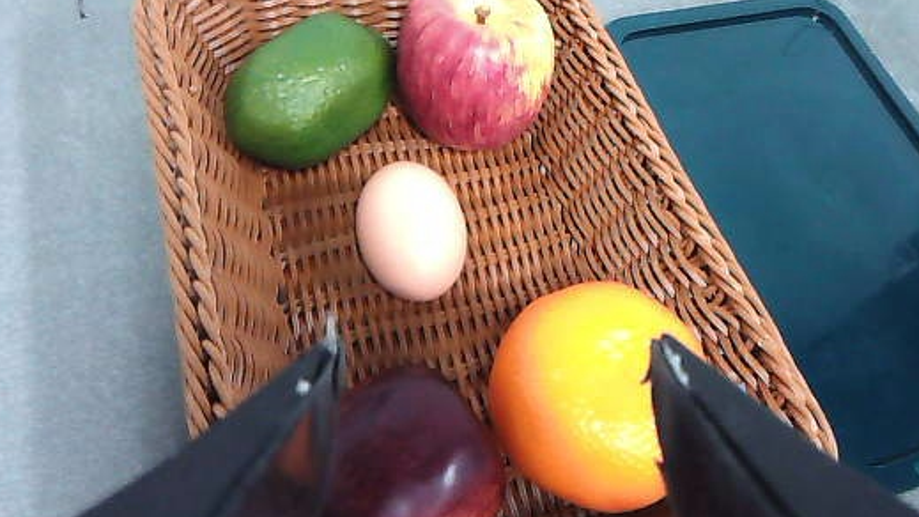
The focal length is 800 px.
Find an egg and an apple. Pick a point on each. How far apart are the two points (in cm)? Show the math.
Egg: at (408, 213), depth: about 31.3 cm
Apple: at (475, 36), depth: about 33.3 cm
Difference across the image: about 7.7 cm
Depth difference = 33.3 - 31.3 = 2.0 cm
Total distance = sqrt(difference across the image^2 + depth difference^2) = sqrt(7.7^2 + 2.0^2) = 8.0 cm
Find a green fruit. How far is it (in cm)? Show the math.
Position in the image: (310, 89)
Opposite edges: (235, 141), (385, 41)
Size in the image = sqrt((385 - 235)^2 + (141 - 41)^2) = 180 px
True size: about 7.8 cm
Distance from the camera = focal length * true size / size in the image = 800 * 7.8 / 180 = 34.7 cm
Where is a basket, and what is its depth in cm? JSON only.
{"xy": [590, 197], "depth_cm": 35.9}
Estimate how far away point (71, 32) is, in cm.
40.5
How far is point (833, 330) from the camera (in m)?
0.37
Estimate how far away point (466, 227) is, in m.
0.33
